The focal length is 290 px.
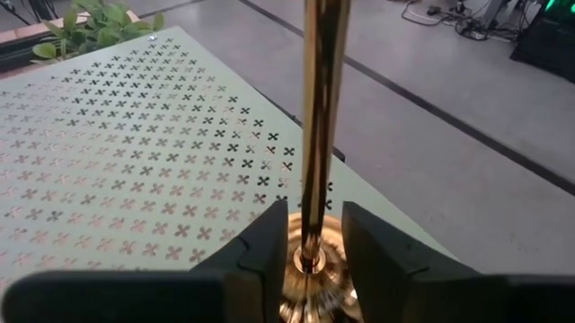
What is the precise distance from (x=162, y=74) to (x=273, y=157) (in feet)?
0.40

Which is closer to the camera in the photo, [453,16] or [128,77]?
[128,77]

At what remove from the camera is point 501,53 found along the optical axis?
1.91m

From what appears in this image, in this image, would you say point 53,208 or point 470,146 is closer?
point 53,208

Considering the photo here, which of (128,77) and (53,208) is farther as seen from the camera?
(128,77)

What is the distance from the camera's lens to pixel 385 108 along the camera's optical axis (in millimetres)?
1577

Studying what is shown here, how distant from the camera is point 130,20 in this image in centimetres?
31.0

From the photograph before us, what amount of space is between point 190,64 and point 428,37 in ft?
7.45

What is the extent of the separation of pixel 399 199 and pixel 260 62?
1263 mm

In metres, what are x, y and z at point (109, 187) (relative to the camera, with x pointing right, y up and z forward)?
(-0.095, -0.013, 0.154)

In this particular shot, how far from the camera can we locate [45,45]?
31.9 centimetres

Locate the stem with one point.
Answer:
(321, 108)

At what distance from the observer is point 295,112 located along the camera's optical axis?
159.8 centimetres

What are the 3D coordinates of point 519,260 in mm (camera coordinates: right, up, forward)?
(834, -353, 1045)

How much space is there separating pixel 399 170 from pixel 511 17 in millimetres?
1555

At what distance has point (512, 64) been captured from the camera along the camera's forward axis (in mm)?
1827

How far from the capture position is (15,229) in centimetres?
13.9

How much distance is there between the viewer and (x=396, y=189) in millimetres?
1241
